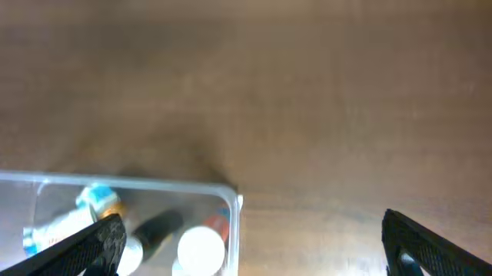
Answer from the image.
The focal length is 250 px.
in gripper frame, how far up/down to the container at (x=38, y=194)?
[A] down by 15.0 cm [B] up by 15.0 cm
[A]
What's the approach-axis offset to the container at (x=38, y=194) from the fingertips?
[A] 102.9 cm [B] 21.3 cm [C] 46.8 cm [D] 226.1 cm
[B]
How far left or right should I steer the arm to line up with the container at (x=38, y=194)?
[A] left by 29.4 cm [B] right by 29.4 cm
[A]
